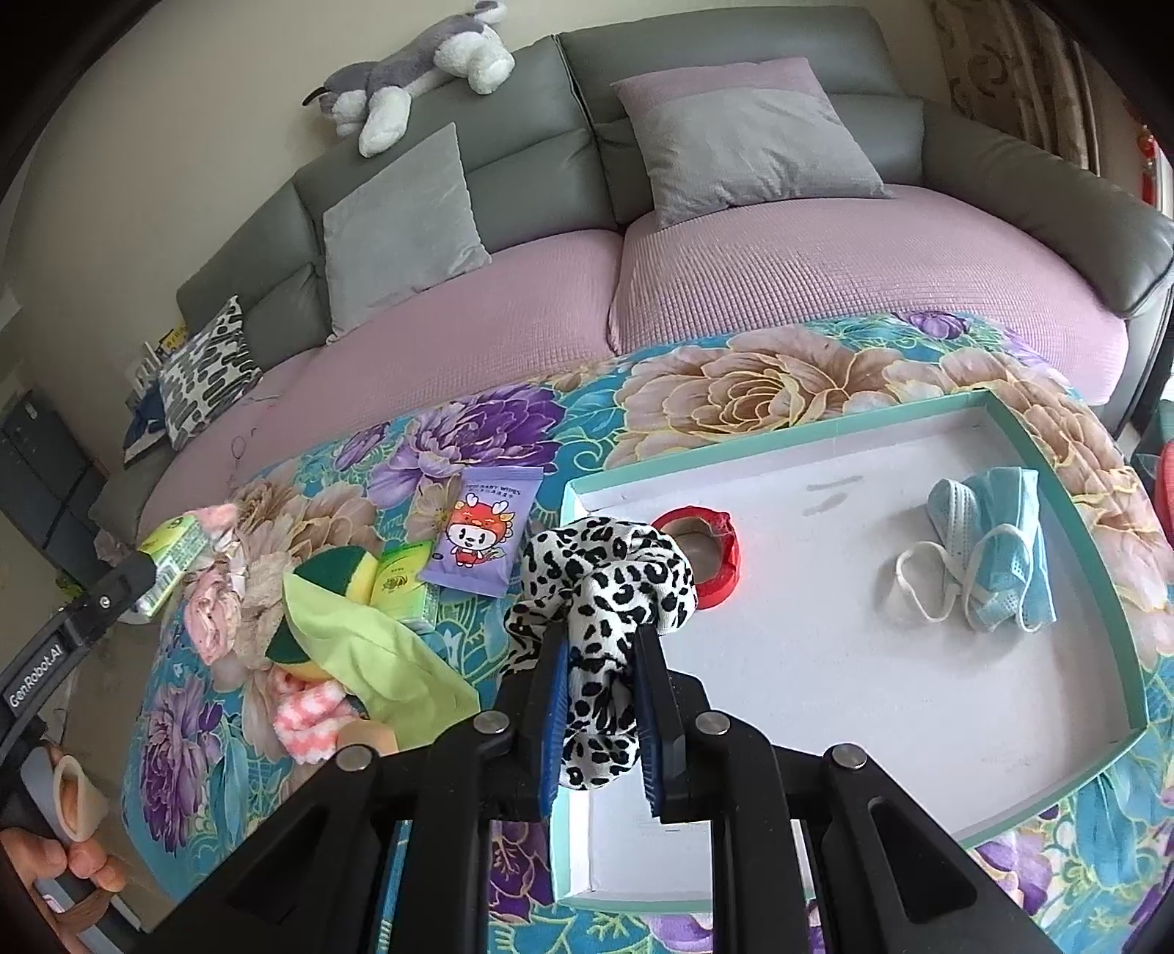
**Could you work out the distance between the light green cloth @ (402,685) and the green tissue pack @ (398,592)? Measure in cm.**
6.1 centimetres

